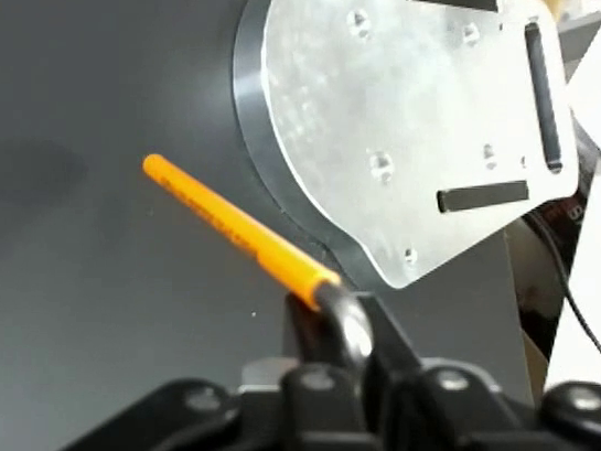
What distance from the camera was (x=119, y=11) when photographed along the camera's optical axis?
316 millimetres

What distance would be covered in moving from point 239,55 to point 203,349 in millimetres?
129

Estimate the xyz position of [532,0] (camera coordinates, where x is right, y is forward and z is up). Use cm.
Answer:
(14.3, 53.7, 14.1)

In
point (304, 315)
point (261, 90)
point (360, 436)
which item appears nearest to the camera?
point (360, 436)

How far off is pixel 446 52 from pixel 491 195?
0.084m

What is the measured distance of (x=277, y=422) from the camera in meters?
0.124

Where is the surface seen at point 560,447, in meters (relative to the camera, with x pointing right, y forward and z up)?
(0.033, 0.108, -0.029)

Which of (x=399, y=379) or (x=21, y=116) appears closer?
(x=399, y=379)

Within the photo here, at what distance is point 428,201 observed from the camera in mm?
425

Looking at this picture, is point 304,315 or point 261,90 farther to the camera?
point 261,90

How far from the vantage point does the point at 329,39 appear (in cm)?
38.1

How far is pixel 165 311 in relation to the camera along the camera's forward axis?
1.033ft

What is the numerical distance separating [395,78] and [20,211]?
214 millimetres

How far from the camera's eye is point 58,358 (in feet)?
0.907

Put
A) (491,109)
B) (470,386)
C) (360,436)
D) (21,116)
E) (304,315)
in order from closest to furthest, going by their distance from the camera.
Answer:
(360,436), (470,386), (304,315), (21,116), (491,109)

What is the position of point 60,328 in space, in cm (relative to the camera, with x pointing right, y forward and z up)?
(-8.5, 27.9, -3.7)

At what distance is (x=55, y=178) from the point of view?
285mm

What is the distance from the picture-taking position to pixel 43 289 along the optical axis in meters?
0.275

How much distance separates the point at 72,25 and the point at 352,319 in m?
0.196

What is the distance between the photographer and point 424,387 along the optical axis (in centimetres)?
12.9

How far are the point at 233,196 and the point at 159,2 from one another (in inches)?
3.40

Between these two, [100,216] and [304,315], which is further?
[100,216]

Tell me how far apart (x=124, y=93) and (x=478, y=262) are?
0.844 feet
